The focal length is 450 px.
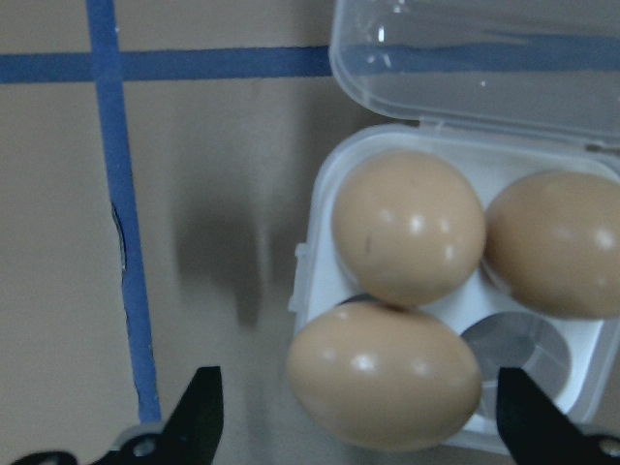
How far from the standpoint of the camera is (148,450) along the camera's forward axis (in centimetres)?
9.8

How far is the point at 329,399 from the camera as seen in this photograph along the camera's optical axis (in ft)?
0.403

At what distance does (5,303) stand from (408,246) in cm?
16.9

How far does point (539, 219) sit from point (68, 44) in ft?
0.536

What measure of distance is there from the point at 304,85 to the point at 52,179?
102 mm

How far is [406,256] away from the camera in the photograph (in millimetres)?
111

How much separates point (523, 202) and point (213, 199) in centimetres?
10.6

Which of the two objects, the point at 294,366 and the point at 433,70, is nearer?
the point at 294,366

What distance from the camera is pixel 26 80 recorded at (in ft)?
0.528

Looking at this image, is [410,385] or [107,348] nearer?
[410,385]

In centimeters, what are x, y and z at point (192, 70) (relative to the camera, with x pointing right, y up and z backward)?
(-4.3, 5.7, -15.8)

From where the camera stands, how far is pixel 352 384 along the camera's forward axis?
12.0 cm

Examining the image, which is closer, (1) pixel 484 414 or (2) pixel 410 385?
(2) pixel 410 385

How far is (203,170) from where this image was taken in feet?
0.546

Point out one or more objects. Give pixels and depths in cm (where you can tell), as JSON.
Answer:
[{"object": "clear lid", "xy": [466, 58]}, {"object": "egg tray", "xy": [571, 388], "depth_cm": 15.2}]

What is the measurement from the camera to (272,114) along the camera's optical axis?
16.0cm

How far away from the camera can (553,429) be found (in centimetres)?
10.5

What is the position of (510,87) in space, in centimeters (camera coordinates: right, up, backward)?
(6.7, 5.0, -15.4)
